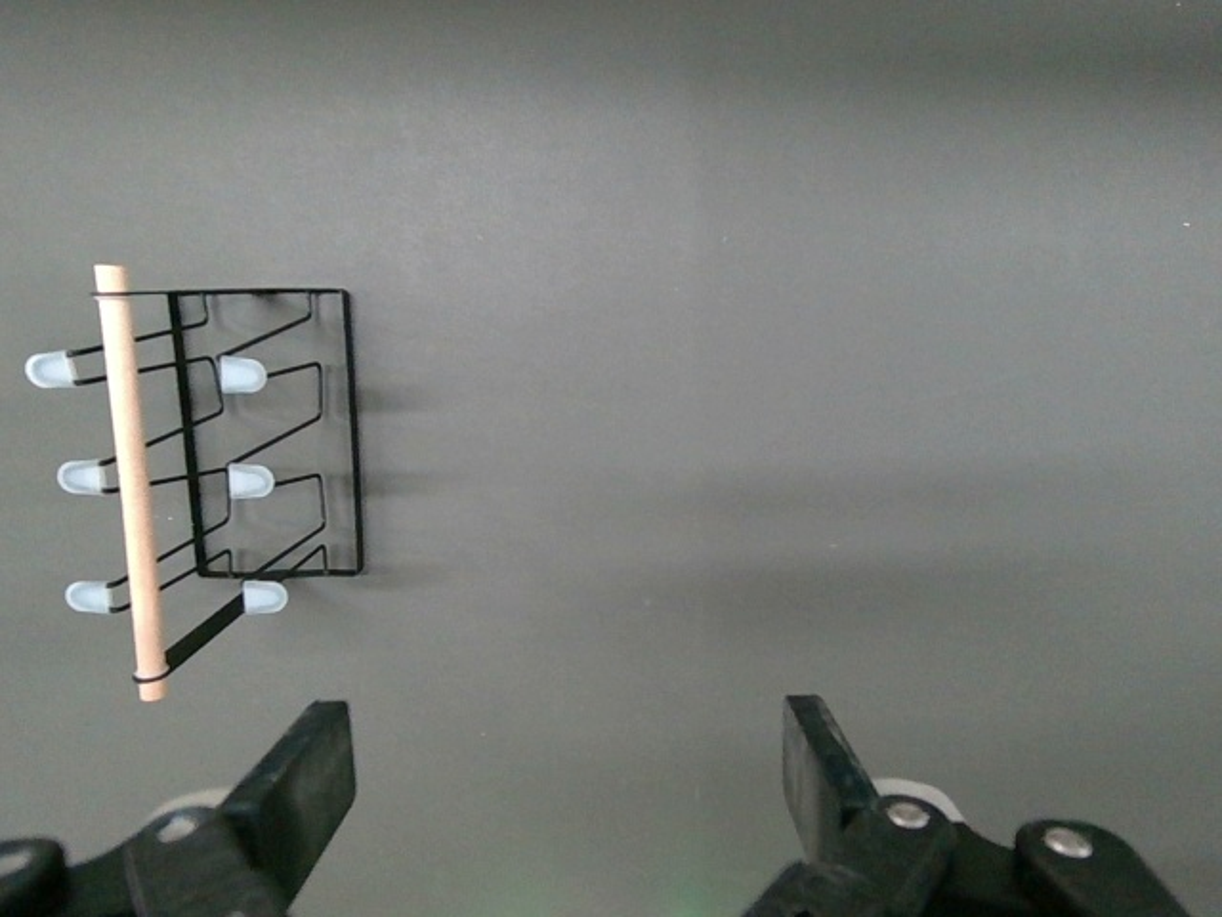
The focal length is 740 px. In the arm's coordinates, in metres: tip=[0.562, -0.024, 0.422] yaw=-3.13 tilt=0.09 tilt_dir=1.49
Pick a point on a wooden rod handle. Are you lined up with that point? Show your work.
Wooden rod handle: pixel (107, 276)
Where the gripper would land: (608, 451)
Offset right in the image ≈ -0.232 m
Offset up in the image ≈ 0.122 m
Image right, in the arm's axes = (cos(yaw), sin(yaw)) = (cos(-3.13), sin(-3.13)) = (-1.000, -0.012)
Image up, in the arm's axes = (-sin(yaw), cos(yaw)) = (0.012, -1.000)
Move = offset right × image right + offset up × image up = -0.232 × (-1.000, -0.012) + 0.122 × (0.012, -1.000) = (0.233, -0.119) m
Target = tip + move = (0.562, -0.024) + (0.233, -0.119) = (0.795, -0.143) m
Length of the move = √(0.233² + (-0.119)²) = 0.262 m
Lined up (within 0.02 m)? 0.262 ≥ 0.02, so no
